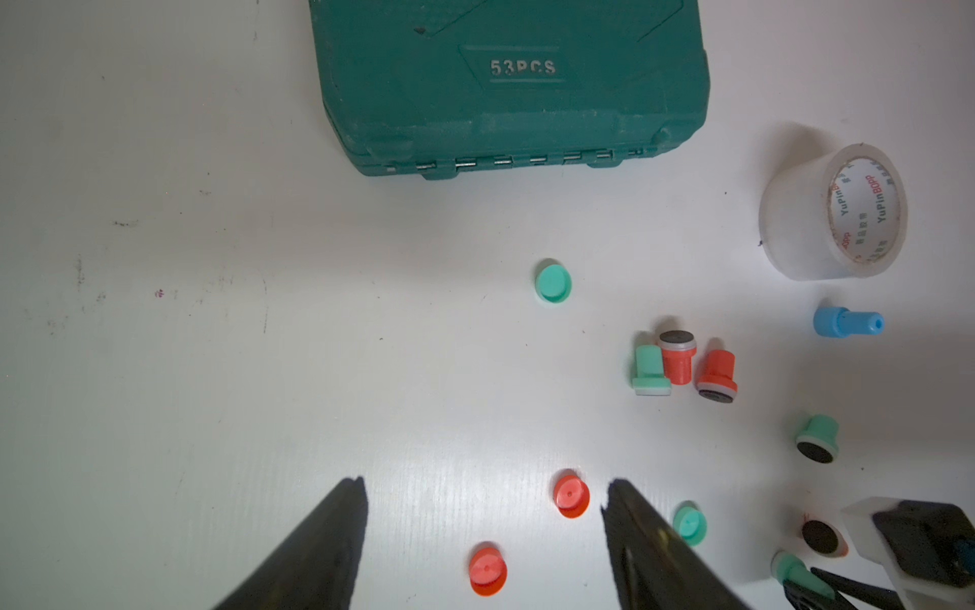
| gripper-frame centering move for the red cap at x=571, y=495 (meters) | right: 0.063 / down: 0.145 |
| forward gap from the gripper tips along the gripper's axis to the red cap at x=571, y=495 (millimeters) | 104 |
